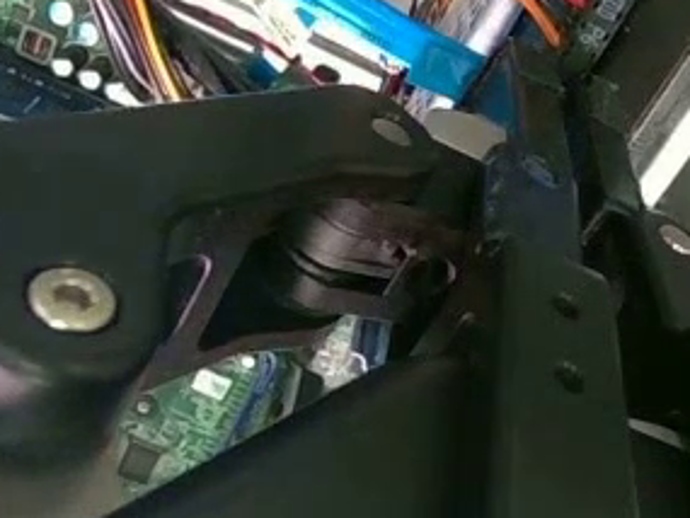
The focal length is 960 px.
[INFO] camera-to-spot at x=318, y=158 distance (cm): 10.4
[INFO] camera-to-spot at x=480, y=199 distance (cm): 11.4
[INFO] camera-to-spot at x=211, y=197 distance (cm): 9.2
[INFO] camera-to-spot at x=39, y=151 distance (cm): 8.7
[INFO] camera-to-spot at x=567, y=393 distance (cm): 8.1
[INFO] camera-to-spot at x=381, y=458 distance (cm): 7.9
